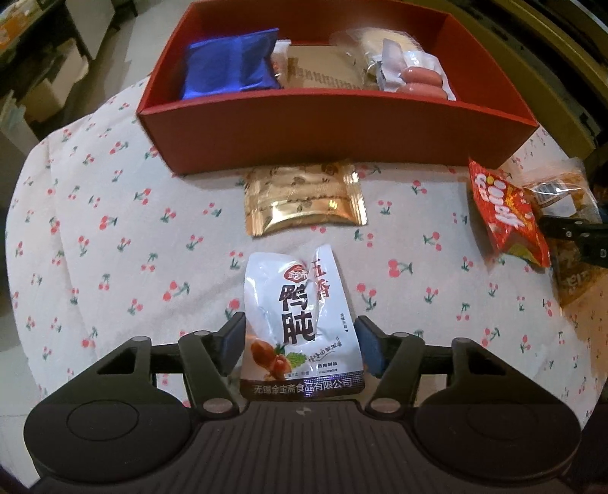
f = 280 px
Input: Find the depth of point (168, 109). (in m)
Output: Close to 0.129 m.
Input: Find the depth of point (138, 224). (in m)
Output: Close to 0.179 m.
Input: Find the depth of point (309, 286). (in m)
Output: Close to 0.153 m.
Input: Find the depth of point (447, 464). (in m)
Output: Close to 0.040 m.
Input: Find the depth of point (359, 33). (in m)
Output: Close to 0.206 m.
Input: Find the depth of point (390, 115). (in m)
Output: Close to 0.152 m.
